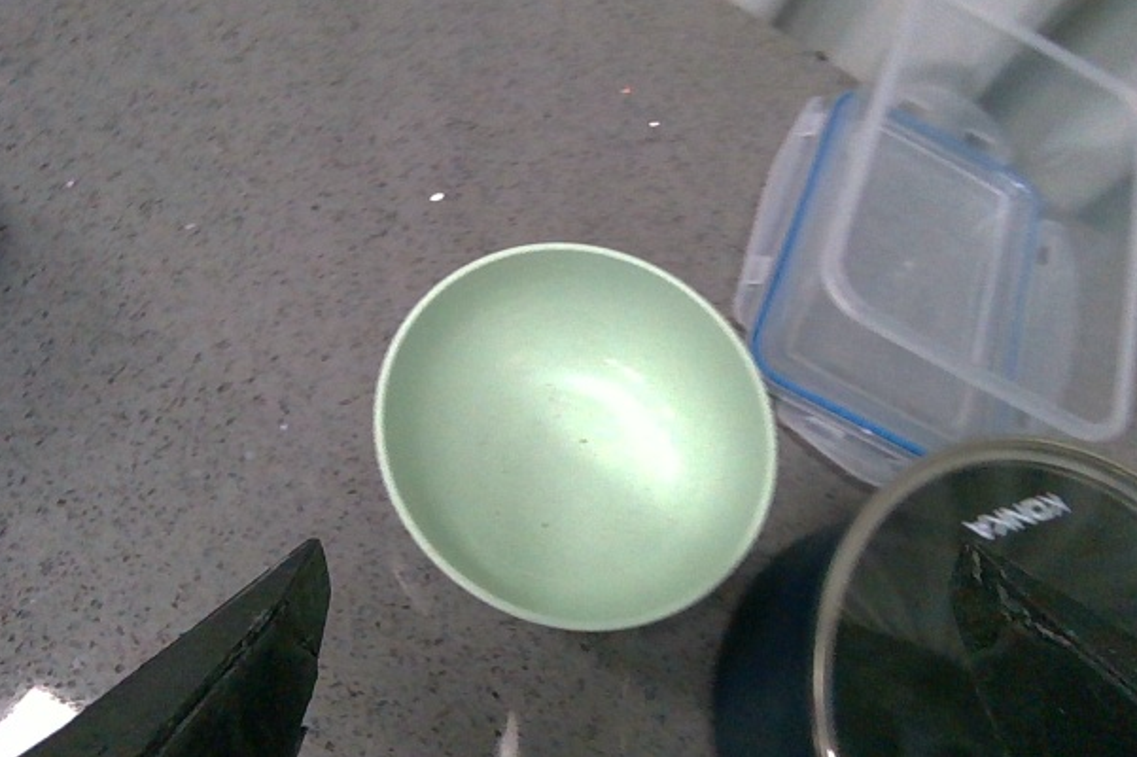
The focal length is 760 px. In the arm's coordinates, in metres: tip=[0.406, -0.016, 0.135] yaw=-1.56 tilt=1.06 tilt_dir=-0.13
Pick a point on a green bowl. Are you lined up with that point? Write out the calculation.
Green bowl: at (574, 424)
Spot straight below the gripper: (447, 715)
Offset right in the image: about 0.040 m
Offset up in the image: about 0.110 m
Image right, in the arm's axes = (cos(yaw), sin(yaw)) = (cos(-1.56), sin(-1.56)) = (0.011, -1.000)
Image up, in the arm's axes = (-sin(yaw), cos(yaw)) = (1.000, 0.011)
Move = offset right * image right + offset up * image up = 0.040 * (0.011, -1.000) + 0.110 * (1.000, 0.011) = (0.110, -0.039) m
Goal = tip + move = (0.406, -0.016) + (0.110, -0.039) = (0.516, -0.055) m
Distance to move = sqrt(0.110^2 + (-0.039)^2) = 0.117 m
Lined up (within 0.02 m)? 0.117 >= 0.02, so no
